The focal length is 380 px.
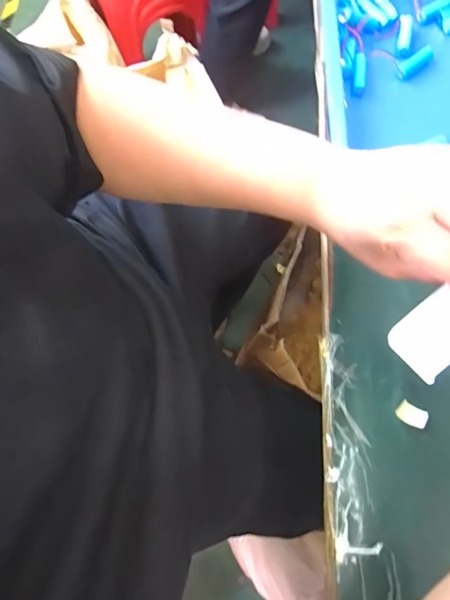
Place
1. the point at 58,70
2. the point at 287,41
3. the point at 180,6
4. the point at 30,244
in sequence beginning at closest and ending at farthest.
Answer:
the point at 30,244 → the point at 58,70 → the point at 180,6 → the point at 287,41

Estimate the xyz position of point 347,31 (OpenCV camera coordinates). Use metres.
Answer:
(0.147, -0.321, 0.449)

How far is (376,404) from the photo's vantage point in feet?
1.168

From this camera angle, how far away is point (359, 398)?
35.5 cm

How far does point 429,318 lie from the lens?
0.254 metres

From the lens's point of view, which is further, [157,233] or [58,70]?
[157,233]

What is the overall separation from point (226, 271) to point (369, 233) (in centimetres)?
34.3

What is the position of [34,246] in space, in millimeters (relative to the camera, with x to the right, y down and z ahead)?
(-120, -33, 237)

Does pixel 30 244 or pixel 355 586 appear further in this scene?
pixel 355 586

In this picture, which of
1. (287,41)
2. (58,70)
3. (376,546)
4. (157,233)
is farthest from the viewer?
(287,41)

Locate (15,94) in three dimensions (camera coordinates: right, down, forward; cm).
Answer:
(-13.0, -12.7, 23.3)

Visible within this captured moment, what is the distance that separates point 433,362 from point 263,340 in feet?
1.131

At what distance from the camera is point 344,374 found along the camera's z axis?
359 millimetres

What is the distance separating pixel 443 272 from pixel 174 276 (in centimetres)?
35.0

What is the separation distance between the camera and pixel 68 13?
0.880 m

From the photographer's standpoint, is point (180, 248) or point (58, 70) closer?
point (58, 70)

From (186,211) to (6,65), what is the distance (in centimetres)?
27.1

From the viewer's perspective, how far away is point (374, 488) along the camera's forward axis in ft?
1.114

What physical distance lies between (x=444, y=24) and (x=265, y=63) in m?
1.057

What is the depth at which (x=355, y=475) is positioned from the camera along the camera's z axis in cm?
33.6

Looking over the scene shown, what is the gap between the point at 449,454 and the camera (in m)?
0.330

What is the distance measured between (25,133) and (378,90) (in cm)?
40.5

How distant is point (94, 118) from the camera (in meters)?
0.295
